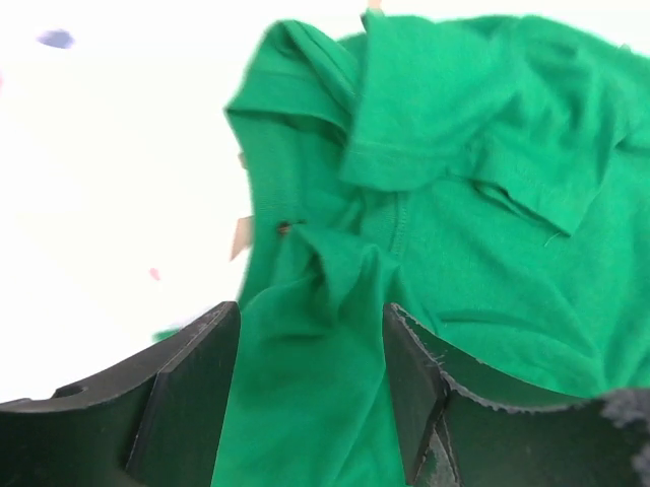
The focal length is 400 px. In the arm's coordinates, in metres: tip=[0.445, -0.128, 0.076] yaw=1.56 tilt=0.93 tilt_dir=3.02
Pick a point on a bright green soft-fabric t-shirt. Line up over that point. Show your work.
Bright green soft-fabric t-shirt: pixel (448, 169)
Spot straight below the gripper: (302, 306)
Error right in the image: about 0.082 m
Error up in the image: about 0.073 m
Image right, in the arm's axes = (cos(yaw), sin(yaw)) = (cos(1.56), sin(1.56)) = (0.011, 1.000)
Image up, in the arm's axes = (-sin(yaw), cos(yaw)) = (-1.000, 0.011)
Move = error right * image right + error up * image up = 0.082 * (0.011, 1.000) + 0.073 * (-1.000, 0.011) = (-0.072, 0.083) m
Target = tip + move = (0.445, -0.128) + (-0.072, 0.083) = (0.373, -0.045) m
Distance to move = sqrt((-0.072)^2 + 0.083^2) = 0.110 m
Lined up before moving (within 0.02 m)? 0.110 >= 0.02, so no
